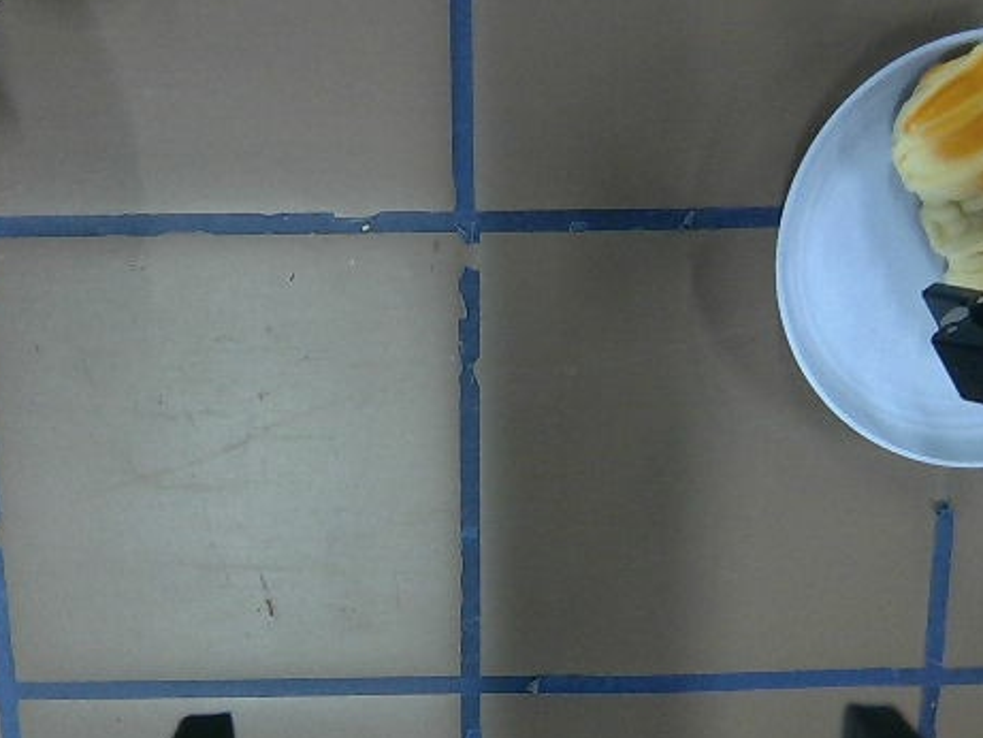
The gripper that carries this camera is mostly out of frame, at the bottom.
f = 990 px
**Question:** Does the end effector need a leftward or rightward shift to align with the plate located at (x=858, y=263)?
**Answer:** right

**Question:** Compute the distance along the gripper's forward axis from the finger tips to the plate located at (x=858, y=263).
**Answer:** ~324 mm

